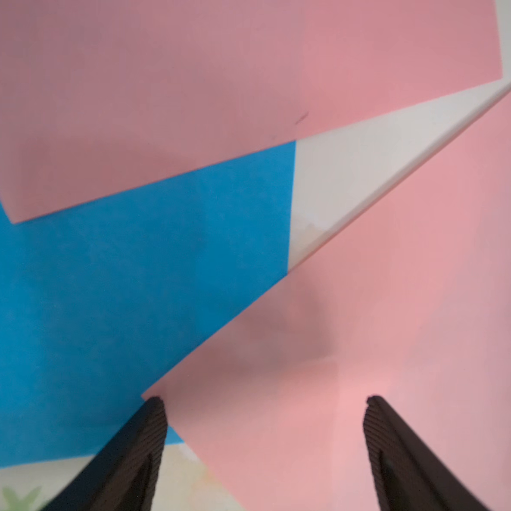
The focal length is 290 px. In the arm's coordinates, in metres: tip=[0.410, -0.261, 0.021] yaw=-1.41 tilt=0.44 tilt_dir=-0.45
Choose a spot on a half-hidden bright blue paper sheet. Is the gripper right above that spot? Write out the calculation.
Half-hidden bright blue paper sheet: pixel (26, 325)
Spot straight below the gripper: (260, 390)
Offset right in the image: about -0.071 m
Offset up in the image: about 0.031 m
Image right, in the arm's axes = (cos(yaw), sin(yaw)) = (cos(-1.41), sin(-1.41)) = (0.160, -0.987)
Image up, in the arm's axes = (-sin(yaw), cos(yaw)) = (0.987, 0.160)
Move = offset right * image right + offset up * image up = -0.071 * (0.160, -0.987) + 0.031 * (0.987, 0.160) = (0.019, 0.075) m
New position = tip + move = (0.410, -0.261) + (0.019, 0.075) = (0.429, -0.186) m
Length of the move = sqrt(0.019^2 + 0.075^2) = 0.077 m
Lined up (within 0.02 m)? 0.077 >= 0.02, so no
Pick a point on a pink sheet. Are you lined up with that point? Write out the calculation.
Pink sheet: pixel (109, 95)
Spot straight below the gripper: (260, 390)
Offset right in the image: about -0.045 m
Offset up in the image: about 0.092 m
Image right, in the arm's axes = (cos(yaw), sin(yaw)) = (cos(-1.41), sin(-1.41)) = (0.160, -0.987)
Image up, in the arm's axes = (-sin(yaw), cos(yaw)) = (0.987, 0.160)
Move = offset right * image right + offset up * image up = -0.045 * (0.160, -0.987) + 0.092 * (0.987, 0.160) = (0.084, 0.059) m
New position = tip + move = (0.410, -0.261) + (0.084, 0.059) = (0.494, -0.202) m
Length of the move = sqrt(0.084^2 + 0.059^2) = 0.103 m
Lined up (within 0.02 m)? 0.103 >= 0.02, so no
